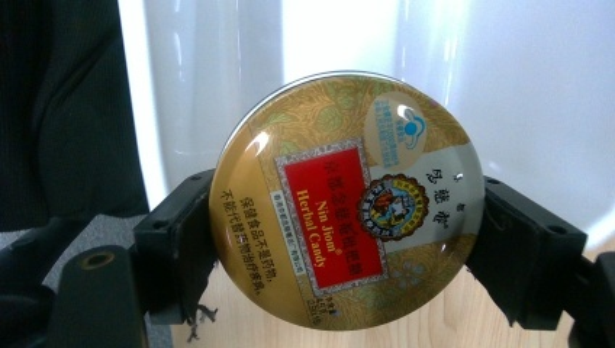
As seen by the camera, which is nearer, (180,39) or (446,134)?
(446,134)

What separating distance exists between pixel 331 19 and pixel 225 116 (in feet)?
0.324

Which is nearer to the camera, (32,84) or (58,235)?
(32,84)

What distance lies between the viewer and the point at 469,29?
220 mm

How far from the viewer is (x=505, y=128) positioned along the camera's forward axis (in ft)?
0.791

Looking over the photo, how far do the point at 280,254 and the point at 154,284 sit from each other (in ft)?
0.095

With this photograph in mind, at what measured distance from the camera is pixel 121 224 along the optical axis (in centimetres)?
88.2

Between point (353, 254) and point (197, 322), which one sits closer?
point (353, 254)

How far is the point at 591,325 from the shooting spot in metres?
0.063

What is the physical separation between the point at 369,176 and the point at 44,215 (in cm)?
32.1

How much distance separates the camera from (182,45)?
0.686 feet

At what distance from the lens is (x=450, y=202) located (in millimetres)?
77

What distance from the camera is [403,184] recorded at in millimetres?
75

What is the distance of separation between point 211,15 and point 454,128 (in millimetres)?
190

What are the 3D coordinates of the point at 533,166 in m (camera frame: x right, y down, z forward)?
(0.182, -0.006, 0.252)

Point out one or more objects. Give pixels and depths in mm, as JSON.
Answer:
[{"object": "round candy tin", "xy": [347, 199], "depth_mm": 75}]

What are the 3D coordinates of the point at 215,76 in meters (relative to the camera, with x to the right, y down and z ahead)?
(-0.063, -0.067, 0.217)

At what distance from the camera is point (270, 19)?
20.9 centimetres
